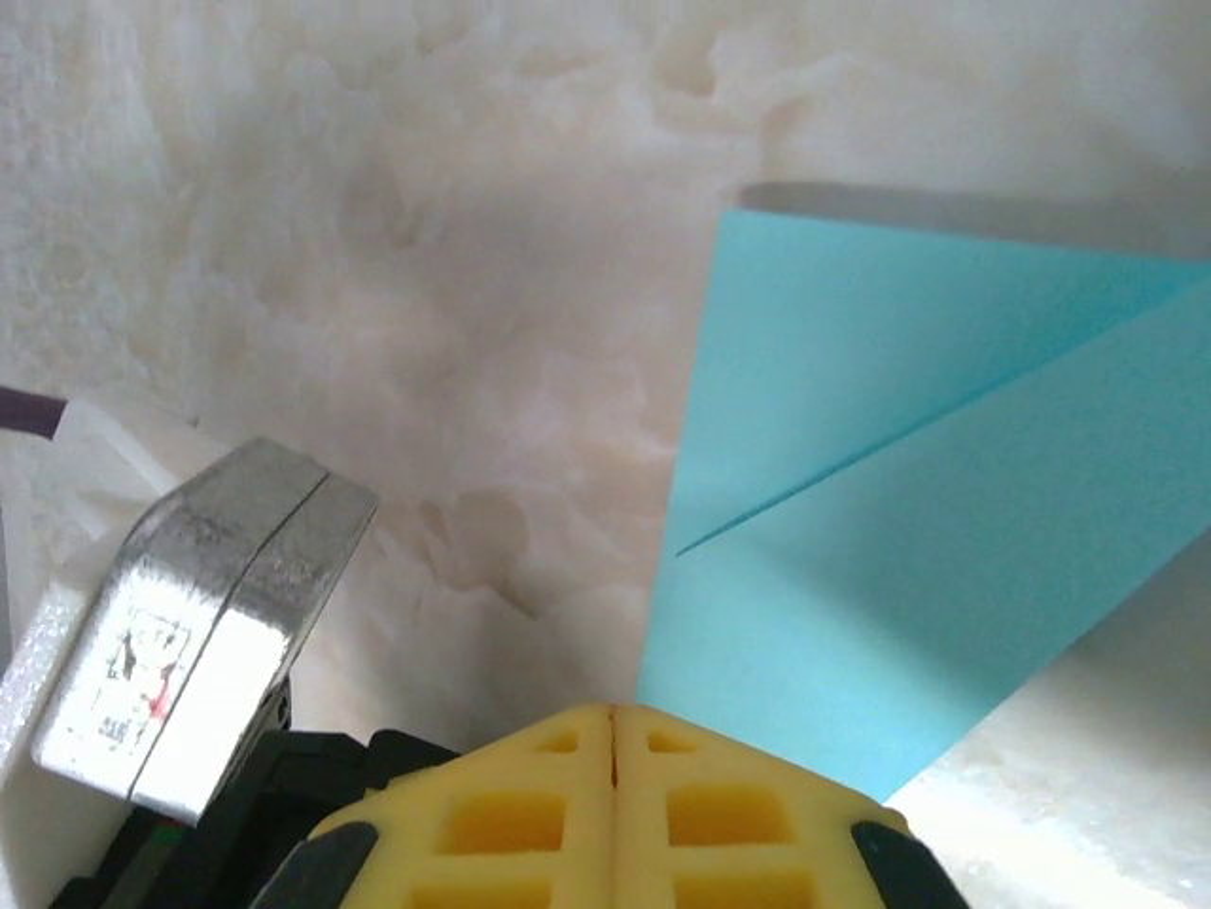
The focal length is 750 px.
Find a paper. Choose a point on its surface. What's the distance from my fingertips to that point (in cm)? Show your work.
Where the fingertips would meet: pixel (610, 744), depth ≈ 9.3 cm
Paper: pixel (948, 434), depth ≈ 10.3 cm
Ahead = object depth − fingertip depth = 10.3 − 9.3 = 1.0 cm
Right of the fingertips ≈ 4.7 cm
Down from the fingertips ≈ -3.9 cm
Total distance = √(ahead² + right² + down²) = √(1.0² + 4.7² + (-3.9)²) = 6.2 cm
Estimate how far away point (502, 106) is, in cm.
15.8
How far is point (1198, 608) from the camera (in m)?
0.09
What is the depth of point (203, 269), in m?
0.26
